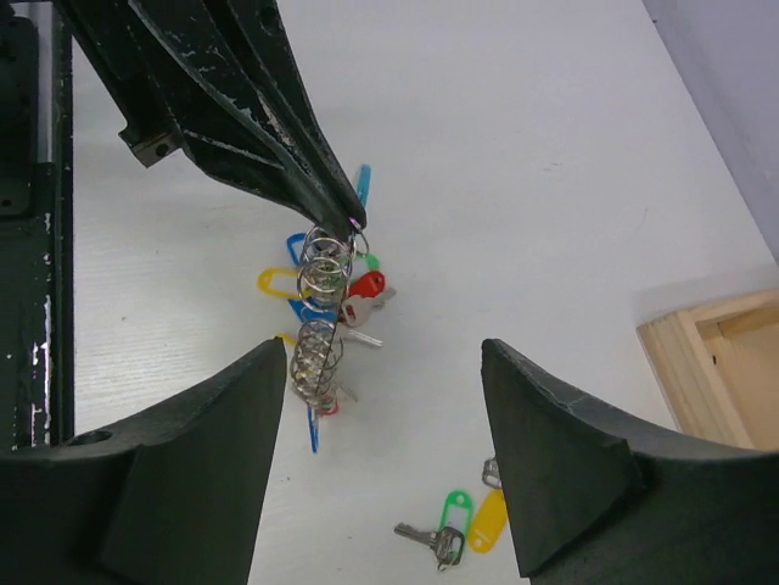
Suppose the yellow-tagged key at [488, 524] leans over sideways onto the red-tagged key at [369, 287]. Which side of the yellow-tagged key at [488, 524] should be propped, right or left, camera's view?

left

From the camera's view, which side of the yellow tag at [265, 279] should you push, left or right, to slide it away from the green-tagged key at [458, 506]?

right

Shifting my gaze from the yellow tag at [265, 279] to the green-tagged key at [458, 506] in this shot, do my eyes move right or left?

right

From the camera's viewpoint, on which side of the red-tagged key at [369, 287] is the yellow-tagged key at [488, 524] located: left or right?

right

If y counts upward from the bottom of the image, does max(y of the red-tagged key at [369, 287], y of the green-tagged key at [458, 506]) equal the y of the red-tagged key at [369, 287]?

yes

